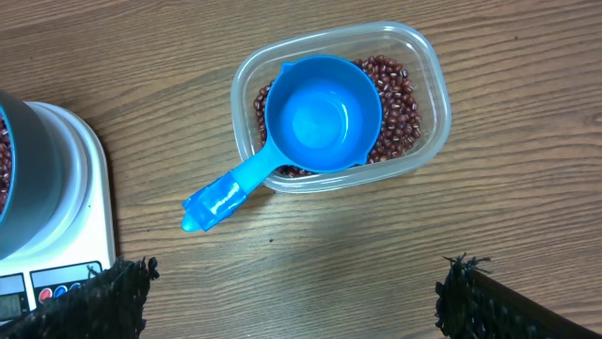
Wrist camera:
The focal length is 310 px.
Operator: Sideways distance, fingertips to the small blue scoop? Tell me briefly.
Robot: I'd say 2.0 centimetres right.
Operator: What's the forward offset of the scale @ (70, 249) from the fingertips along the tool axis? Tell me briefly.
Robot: Looks like 14.9 centimetres.
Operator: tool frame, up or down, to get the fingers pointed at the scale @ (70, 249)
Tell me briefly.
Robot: You'd move down.
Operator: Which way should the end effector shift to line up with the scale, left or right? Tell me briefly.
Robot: Left, I think.
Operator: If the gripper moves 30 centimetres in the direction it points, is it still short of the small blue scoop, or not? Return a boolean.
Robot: False
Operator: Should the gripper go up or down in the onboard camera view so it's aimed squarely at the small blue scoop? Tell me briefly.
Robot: Up, as the camera sees it.
